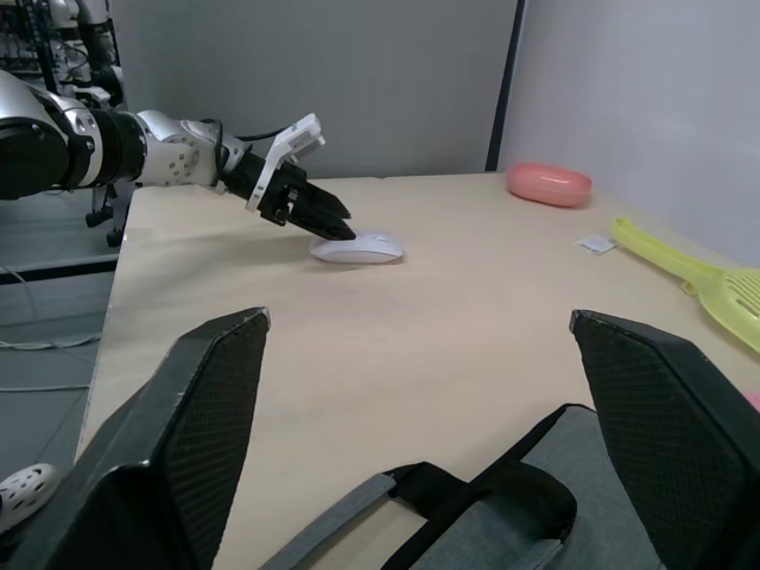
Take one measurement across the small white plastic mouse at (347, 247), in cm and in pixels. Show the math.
Physical size ≈ 10.9 cm
Edges: (310, 247), (401, 247)
Size in the image = 401 − 310 = 91 px
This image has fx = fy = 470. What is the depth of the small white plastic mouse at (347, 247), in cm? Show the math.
Distance from the camera = focal length × physical size ÷ size in the image = 470 × 10.9 ÷ 91 = 56.3 cm
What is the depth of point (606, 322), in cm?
9.0
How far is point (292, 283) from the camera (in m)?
0.495
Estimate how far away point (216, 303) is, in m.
0.448
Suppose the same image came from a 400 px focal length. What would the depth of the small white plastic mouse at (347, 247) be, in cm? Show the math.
Distance from the camera = focal length × physical size ÷ size in the image = 400 × 10.9 ÷ 91 = 47.9 cm
